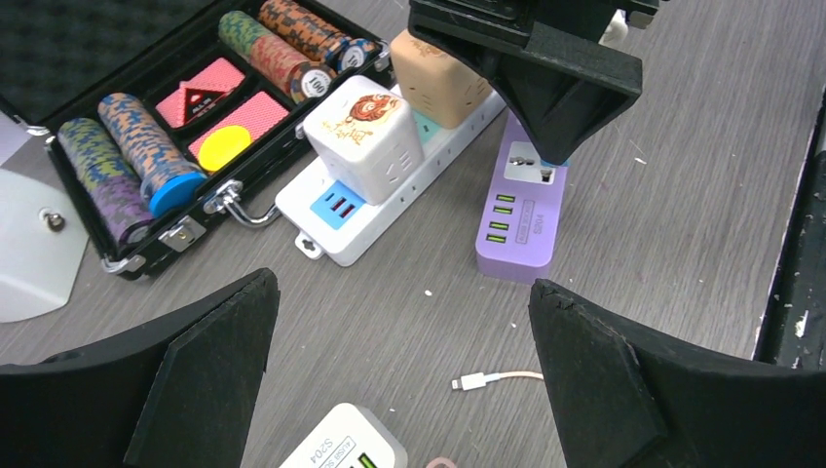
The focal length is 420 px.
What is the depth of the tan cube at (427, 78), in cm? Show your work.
Physical size: about 7.2 cm
Edge pixels: (390, 54), (473, 109)
Size in pixels = sqrt((473 - 390)^2 + (109 - 54)^2) = 100 px
Distance from the camera = focal length * physical size / size in pixels = 420 * 7.2 / 100 = 30.2 cm
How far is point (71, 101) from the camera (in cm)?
42.2
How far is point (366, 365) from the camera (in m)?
0.283
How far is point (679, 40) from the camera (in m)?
0.360
